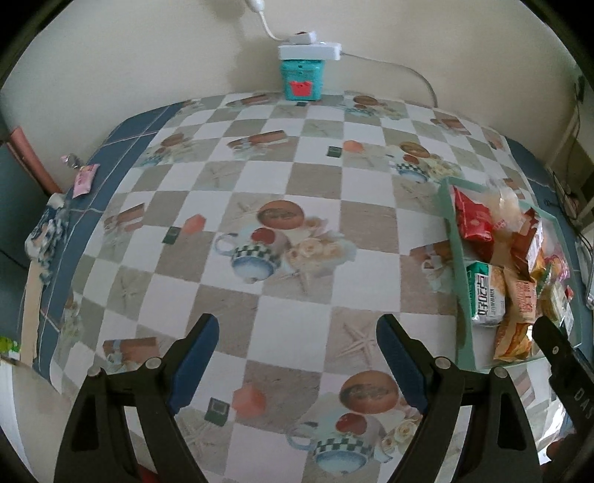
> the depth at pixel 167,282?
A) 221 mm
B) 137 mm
A) 221 mm
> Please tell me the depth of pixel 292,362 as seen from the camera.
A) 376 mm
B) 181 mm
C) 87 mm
B) 181 mm
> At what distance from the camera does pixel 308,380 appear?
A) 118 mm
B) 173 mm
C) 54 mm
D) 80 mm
B) 173 mm
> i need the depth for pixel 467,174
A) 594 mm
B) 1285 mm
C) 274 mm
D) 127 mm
C) 274 mm
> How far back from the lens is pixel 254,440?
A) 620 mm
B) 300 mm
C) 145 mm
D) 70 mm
C) 145 mm
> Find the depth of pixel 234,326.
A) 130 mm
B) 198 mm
B) 198 mm
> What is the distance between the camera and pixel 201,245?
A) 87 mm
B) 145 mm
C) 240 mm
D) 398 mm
C) 240 mm
